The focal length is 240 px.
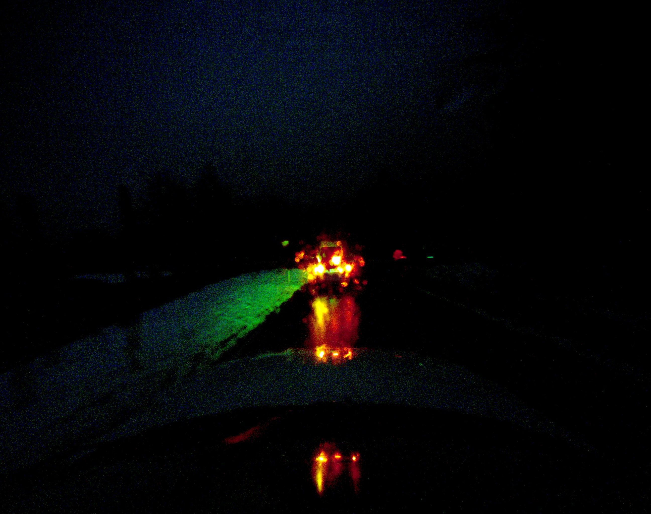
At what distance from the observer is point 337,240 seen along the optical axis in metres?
19.2

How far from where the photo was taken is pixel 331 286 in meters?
11.2

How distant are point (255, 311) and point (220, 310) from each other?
83 cm

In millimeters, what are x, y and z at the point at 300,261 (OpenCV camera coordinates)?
(-2844, 560, 23678)

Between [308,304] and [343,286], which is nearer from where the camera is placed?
[308,304]

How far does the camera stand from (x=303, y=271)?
1961 cm

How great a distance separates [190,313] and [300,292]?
5.01 metres

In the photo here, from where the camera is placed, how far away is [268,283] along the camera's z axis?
11370 mm

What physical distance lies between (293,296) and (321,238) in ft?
34.0

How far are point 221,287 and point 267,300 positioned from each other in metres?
3.56

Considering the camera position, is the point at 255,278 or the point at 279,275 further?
the point at 279,275

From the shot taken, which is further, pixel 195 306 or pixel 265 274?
pixel 265 274

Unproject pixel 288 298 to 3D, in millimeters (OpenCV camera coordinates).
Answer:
(-1484, 1506, 8723)

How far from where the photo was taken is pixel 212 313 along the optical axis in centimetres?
563

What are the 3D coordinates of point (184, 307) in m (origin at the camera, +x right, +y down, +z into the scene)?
(-3.74, 1.32, 6.28)

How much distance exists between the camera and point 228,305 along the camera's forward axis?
6.57m

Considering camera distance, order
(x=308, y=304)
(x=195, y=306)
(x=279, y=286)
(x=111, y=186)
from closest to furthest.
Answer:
(x=111, y=186) → (x=195, y=306) → (x=308, y=304) → (x=279, y=286)

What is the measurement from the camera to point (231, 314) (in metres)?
5.74

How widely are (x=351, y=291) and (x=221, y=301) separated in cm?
534

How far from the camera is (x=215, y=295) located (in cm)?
797

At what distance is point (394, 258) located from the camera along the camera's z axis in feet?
101

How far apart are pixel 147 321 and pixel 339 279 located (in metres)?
7.33

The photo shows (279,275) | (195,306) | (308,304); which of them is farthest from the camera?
(279,275)
